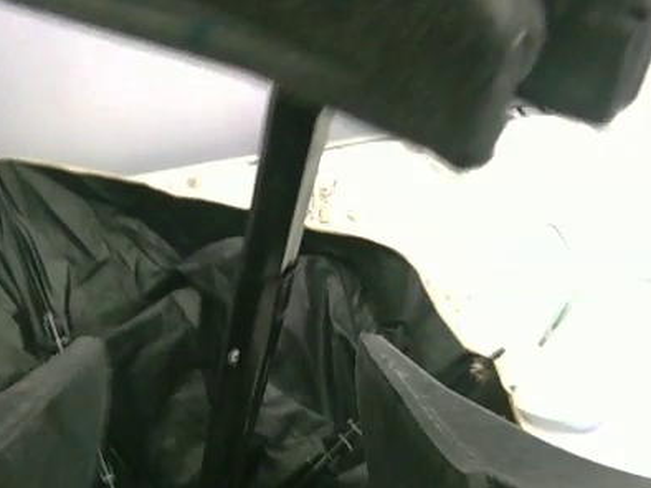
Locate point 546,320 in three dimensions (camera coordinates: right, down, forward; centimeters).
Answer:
(19.6, 6.9, 60.1)

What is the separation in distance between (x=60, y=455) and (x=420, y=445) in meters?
0.061

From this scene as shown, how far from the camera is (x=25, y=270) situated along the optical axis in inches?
15.04

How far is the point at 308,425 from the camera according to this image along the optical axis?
0.257 m

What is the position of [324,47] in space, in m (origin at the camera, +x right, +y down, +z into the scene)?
(0.000, -0.021, 0.071)

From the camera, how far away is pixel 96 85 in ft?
2.165

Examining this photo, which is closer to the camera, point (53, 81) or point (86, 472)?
point (86, 472)

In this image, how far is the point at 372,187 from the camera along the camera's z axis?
719mm

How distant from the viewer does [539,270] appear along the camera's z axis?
2.001ft

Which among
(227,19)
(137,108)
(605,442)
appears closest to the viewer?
(227,19)

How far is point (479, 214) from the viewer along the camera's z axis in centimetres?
70.3

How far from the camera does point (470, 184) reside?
0.732 m

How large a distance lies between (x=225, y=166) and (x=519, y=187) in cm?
32.5

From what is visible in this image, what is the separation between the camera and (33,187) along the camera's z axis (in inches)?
15.76

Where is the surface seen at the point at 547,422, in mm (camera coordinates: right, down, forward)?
(176, 143, 531)

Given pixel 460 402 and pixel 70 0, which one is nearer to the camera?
pixel 70 0

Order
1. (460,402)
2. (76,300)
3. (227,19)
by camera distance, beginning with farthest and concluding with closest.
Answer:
(76,300), (460,402), (227,19)

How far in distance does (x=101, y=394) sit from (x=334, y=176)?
604 mm

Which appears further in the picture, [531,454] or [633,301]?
[633,301]

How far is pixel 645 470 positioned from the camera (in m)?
0.523

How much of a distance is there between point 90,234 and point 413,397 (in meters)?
0.335

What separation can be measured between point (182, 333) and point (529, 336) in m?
0.372

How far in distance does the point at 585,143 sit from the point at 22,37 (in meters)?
0.628
